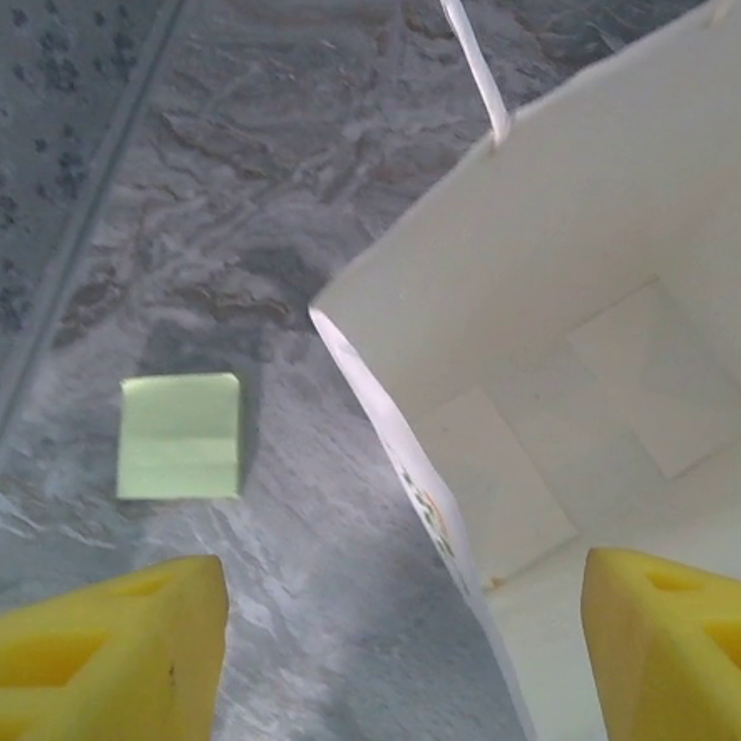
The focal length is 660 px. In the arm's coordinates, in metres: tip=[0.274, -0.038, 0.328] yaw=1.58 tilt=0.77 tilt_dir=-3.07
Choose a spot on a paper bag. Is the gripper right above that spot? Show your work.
Paper bag: pixel (638, 332)
Going straight down, the gripper lands at: (433, 565)
Error right in the image ≈ 0.133 m
Error up in the image ≈ 0.141 m
Image right, in the arm's axes = (cos(yaw), sin(yaw)) = (cos(1.58), sin(1.58)) = (-0.009, 1.000)
Image up, in the arm's axes = (-sin(yaw), cos(yaw)) = (-1.000, -0.009)
Move = error right · image right + error up · image up = 0.133 · (-0.009, 1.000) + 0.141 · (-1.000, -0.009) = (-0.142, 0.132) m
Goal = tip + move = (0.274, -0.038) + (-0.142, 0.132) = (0.132, 0.094) m
Distance to move = √((-0.142)² + 0.132²) = 0.194 m
Lined up (within 0.02 m)? 0.194 ≥ 0.02, so no
